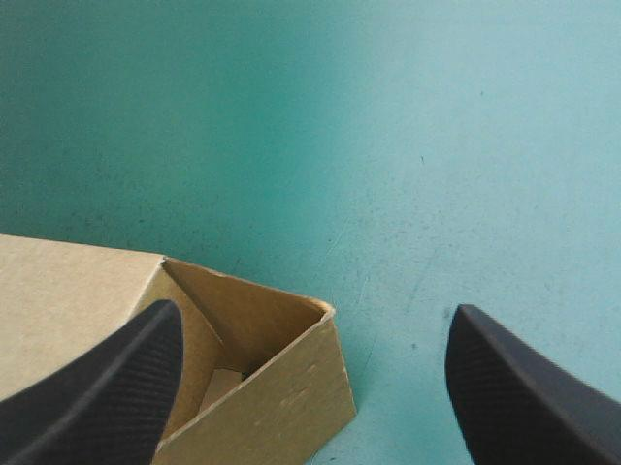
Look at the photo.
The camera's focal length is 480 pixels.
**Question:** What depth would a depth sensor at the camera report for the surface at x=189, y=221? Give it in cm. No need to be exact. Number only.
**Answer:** 48

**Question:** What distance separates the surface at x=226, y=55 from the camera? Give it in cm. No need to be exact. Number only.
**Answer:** 55

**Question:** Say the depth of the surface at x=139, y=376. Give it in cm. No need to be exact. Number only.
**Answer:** 9

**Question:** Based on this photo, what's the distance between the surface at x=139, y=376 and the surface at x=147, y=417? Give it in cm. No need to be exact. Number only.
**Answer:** 1

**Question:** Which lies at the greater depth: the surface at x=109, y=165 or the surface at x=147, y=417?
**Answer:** surface at x=109, y=165

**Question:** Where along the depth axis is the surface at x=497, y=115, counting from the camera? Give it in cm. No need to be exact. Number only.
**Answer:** 45

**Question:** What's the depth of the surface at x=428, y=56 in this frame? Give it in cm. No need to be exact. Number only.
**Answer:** 49

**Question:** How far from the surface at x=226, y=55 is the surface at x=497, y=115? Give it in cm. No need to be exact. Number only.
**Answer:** 30

